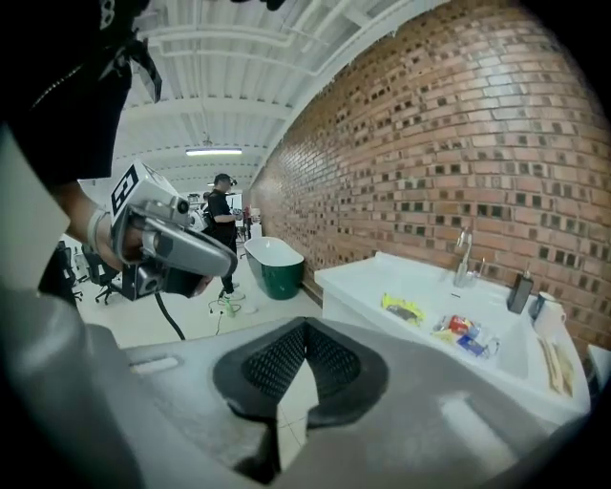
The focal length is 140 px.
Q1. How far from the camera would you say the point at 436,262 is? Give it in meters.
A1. 0.579m

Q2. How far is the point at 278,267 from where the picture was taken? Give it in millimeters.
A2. 1630mm

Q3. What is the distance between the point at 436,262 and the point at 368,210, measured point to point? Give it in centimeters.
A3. 53.7cm

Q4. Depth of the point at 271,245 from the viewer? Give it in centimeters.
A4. 233.3cm

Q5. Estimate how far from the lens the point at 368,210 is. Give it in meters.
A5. 0.942m

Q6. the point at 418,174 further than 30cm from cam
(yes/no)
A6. yes

